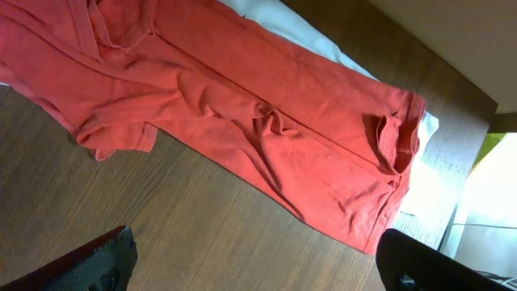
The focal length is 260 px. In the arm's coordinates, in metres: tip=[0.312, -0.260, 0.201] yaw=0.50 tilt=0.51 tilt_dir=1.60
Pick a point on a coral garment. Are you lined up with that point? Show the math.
Coral garment: at (133, 67)
Where the gripper would land: (211, 177)
Gap right in the image ~ -0.083 m
Gap up in the image ~ 0.117 m
Image right, in the arm's axes = (cos(yaw), sin(yaw)) = (cos(0.50), sin(0.50)) = (0.878, 0.479)
Image up, in the arm's axes = (-sin(yaw), cos(yaw)) = (-0.479, 0.878)
Move = gap right * image right + gap up * image up = -0.083 * (0.878, 0.479) + 0.117 * (-0.479, 0.878) = (-0.129, 0.063) m
Target = tip + move = (0.312, -0.260) + (-0.129, 0.063) = (0.183, -0.197) m
Distance to move = sqrt((-0.129)**2 + 0.063**2) = 0.144 m
Lined up (within 0.02 m)? 0.144 >= 0.02, so no
